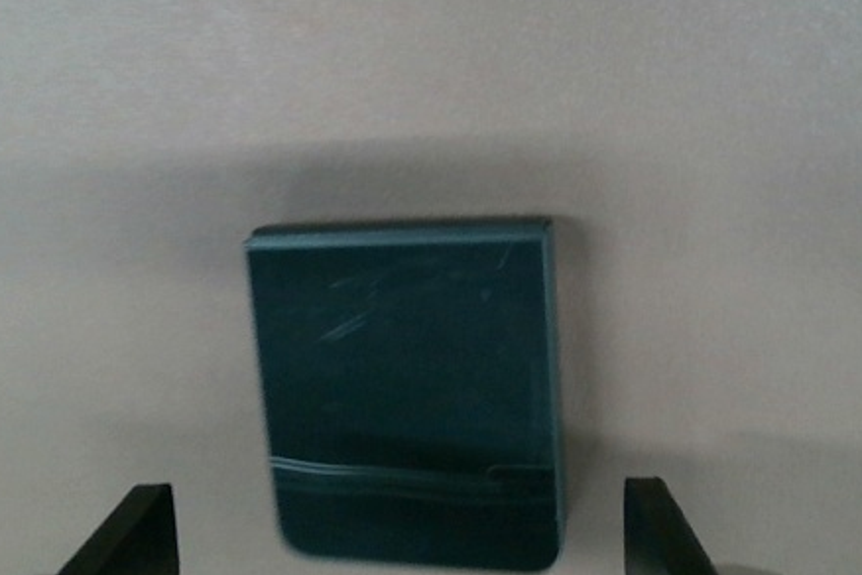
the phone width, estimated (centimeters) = 6.7
